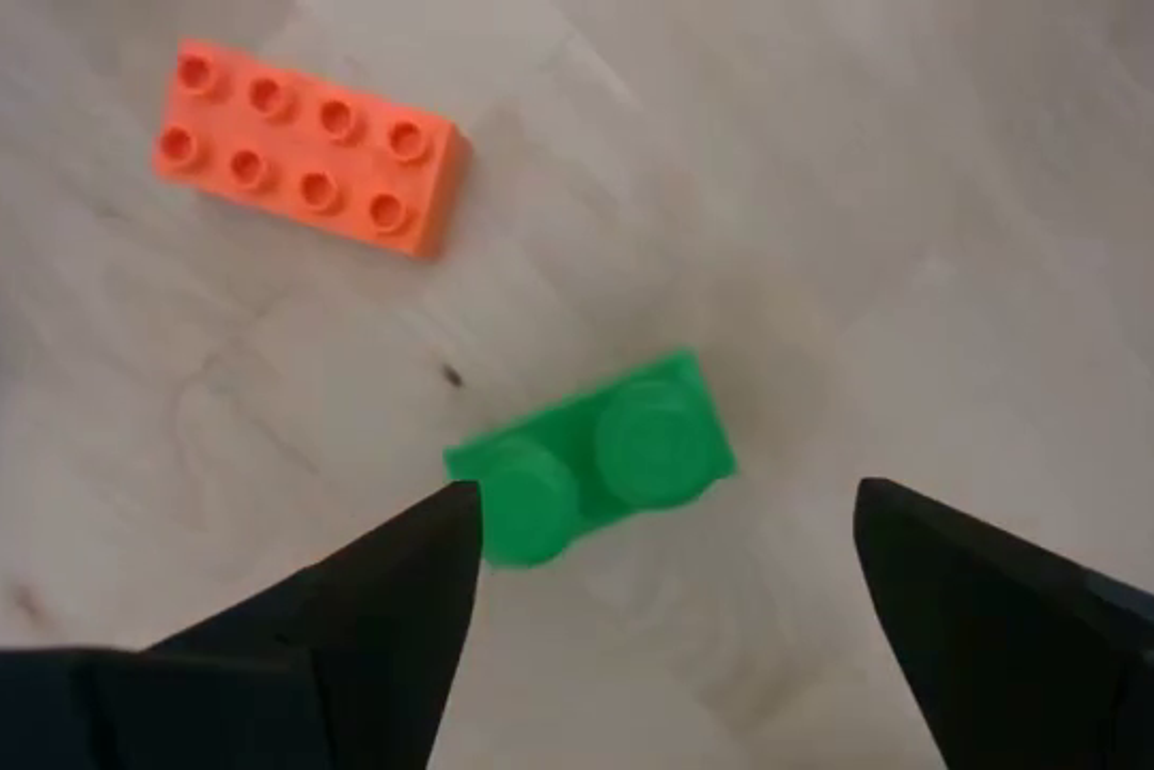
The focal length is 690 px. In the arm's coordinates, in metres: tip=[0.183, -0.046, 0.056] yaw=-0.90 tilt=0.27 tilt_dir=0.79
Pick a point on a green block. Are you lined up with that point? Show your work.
Green block: pixel (622, 452)
Spot straight below the gripper: (657, 465)
Offset right in the picture ≈ -0.008 m
Offset up in the picture ≈ 0.003 m
Picture right, in the arm's axes = (cos(yaw), sin(yaw)) = (cos(-0.90), sin(-0.90)) = (0.622, -0.783)
Picture up, in the arm's axes = (-sin(yaw), cos(yaw)) = (0.783, 0.622)
Move = offset right × picture right + offset up × picture up = -0.008 × (0.622, -0.783) + 0.003 × (0.783, 0.622) = (-0.003, 0.008) m
New position = tip + move = (0.183, -0.046) + (-0.003, 0.008) = (0.180, -0.038) m
Distance to move = √((-0.003)² + 0.008²) = 0.009 m
Lined up (within 0.02 m)? 0.009 < 0.02, so yes
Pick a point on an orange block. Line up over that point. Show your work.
Orange block: pixel (293, 146)
Spot straight below the gripper: (657, 465)
Offset right in the picture ≈ -0.080 m
Offset up in the picture ≈ 0.068 m
Picture right, in the arm's axes = (cos(yaw), sin(yaw)) = (cos(-0.90), sin(-0.90)) = (0.622, -0.783)
Picture up, in the arm's axes = (-sin(yaw), cos(yaw)) = (0.783, 0.622)
Move = offset right × picture right + offset up × picture up = -0.080 × (0.622, -0.783) + 0.068 × (0.783, 0.622) = (0.003, 0.105) m
New position = tip + move = (0.183, -0.046) + (0.003, 0.105) = (0.186, 0.059) m
Distance to move = √(0.003² + 0.105²) = 0.105 m
Lined up to begin with (within 0.02 m)? 0.105 ≥ 0.02, so no
